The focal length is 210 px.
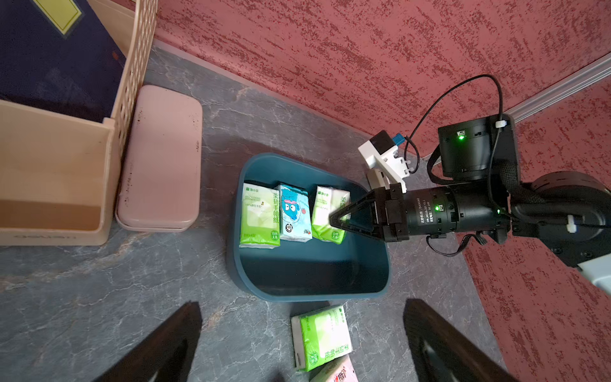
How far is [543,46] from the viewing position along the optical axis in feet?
1.500

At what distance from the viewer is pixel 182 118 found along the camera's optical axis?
26.5 cm

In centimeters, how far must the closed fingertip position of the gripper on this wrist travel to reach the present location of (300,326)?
19.0

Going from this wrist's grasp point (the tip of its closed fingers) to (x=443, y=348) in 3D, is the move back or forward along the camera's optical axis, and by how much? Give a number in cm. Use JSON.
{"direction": "back", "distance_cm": 2.6}

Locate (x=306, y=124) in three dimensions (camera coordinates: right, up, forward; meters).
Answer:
(0.007, 0.128, 0.451)

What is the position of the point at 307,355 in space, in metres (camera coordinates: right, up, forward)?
(0.005, -0.177, 0.245)

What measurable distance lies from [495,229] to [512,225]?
26mm

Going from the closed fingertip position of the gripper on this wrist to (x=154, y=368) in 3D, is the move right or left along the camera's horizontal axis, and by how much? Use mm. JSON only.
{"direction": "left", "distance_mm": 47}

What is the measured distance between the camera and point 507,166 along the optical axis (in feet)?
0.740

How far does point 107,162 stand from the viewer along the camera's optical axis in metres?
0.156

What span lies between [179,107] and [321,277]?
290 mm

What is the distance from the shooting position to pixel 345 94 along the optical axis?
0.501 metres

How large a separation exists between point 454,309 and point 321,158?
1.520 ft

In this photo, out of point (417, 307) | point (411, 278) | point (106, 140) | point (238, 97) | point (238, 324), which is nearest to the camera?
point (417, 307)

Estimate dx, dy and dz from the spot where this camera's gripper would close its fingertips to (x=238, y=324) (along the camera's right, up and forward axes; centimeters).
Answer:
(-7.2, -9.1, 14.5)

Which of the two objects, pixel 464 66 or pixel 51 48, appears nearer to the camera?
pixel 51 48

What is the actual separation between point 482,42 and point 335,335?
572 millimetres

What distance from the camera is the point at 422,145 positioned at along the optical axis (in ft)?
2.414

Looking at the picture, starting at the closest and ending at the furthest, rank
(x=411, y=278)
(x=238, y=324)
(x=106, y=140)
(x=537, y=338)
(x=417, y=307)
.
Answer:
(x=417, y=307) → (x=106, y=140) → (x=238, y=324) → (x=411, y=278) → (x=537, y=338)

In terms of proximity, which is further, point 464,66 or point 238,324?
point 464,66

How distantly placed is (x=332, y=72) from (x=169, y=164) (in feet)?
1.174

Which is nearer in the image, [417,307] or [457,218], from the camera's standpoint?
[417,307]

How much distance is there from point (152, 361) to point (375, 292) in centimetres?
27.8

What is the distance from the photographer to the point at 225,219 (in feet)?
0.910

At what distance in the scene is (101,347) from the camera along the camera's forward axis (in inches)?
6.98

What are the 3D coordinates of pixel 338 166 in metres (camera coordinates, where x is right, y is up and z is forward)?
(0.075, 0.046, 0.460)

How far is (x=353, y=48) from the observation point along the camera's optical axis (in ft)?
1.332
